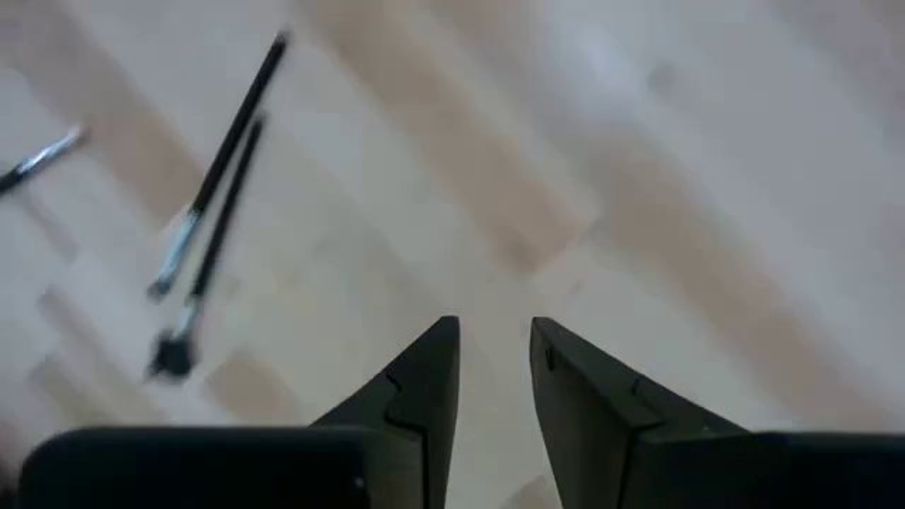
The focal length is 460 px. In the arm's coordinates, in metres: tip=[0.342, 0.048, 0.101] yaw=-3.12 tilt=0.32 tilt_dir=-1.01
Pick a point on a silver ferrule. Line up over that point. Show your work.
Silver ferrule: pixel (33, 163)
Where the gripper would land: (515, 274)
Error right in the image ≈ -0.269 m
Error up in the image ≈ 0.058 m
Image right, in the arm's axes = (cos(yaw), sin(yaw)) = (cos(-3.12), sin(-3.12)) = (-1.000, -0.022)
Image up, in the arm's axes = (-sin(yaw), cos(yaw)) = (0.022, -1.000)
Move = error right × image right + error up × image up = -0.269 × (-1.000, -0.022) + 0.058 × (0.022, -1.000) = (0.270, -0.052) m
Target = tip + move = (0.342, 0.048) + (0.270, -0.052) = (0.612, -0.004) m
Distance to move = √(0.270² + (-0.052)²) = 0.275 m
Lined up to begin with (within 0.02 m)? 0.275 ≥ 0.02, so no
